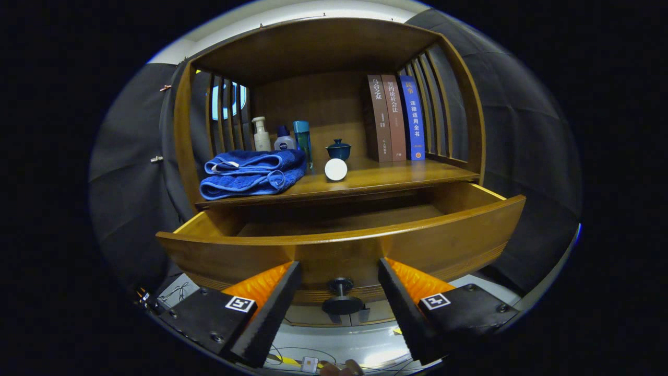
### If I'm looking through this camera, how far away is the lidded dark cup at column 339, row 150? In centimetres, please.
It's about 43 centimetres away.

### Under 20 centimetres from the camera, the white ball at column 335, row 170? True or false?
false

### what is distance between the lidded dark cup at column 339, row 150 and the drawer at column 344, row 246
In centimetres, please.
35 centimetres or so.

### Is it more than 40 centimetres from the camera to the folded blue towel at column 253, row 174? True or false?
false

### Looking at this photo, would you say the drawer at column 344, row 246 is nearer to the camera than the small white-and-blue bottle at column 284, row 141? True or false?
true

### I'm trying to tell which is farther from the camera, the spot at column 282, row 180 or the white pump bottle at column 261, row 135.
Probably the white pump bottle at column 261, row 135.

